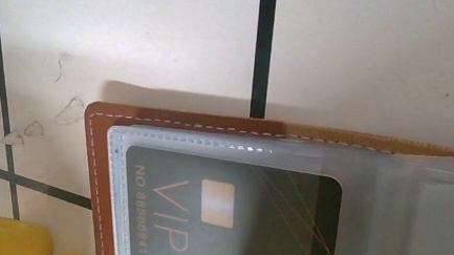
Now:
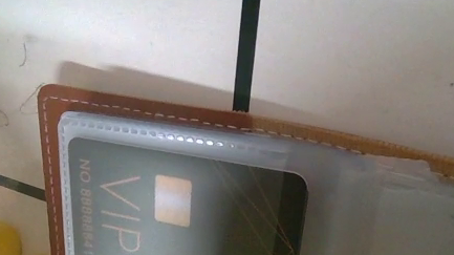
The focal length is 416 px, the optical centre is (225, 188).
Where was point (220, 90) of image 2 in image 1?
[238, 100]
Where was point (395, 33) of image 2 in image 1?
[396, 48]
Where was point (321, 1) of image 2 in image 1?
[328, 20]
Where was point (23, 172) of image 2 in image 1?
[57, 178]
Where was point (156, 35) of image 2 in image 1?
[180, 52]
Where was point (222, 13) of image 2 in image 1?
[240, 31]
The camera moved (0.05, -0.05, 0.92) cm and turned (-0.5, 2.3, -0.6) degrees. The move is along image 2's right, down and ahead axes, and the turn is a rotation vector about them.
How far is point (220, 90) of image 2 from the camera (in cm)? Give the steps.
Same point in image 1: (238, 100)
Lens distortion: small
Without the rotation = (238, 100) rotated by (0.5, -2.3, 0.6) degrees = (222, 96)
Disparity in y = 96 - 90 = 6 px, too small to triangulate
Depth ~ 9.2 cm
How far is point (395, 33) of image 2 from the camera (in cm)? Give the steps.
Same point in image 1: (396, 48)
Lens distortion: small
Without the rotation = (396, 48) rotated by (0.5, -2.3, 0.6) degrees = (379, 48)
Disparity in x = 379 - 395 = -16 px
Pixels from centre = 379 - 225 = 154 px
Depth = (focal length * move right - pixels from centre * move ahead) / disparity = (416 * 0.05 - 154 * 0.92) / (-16) = (20.8 - 141.68) / (-16) = -120.88 / (-16) = 7.6 cm
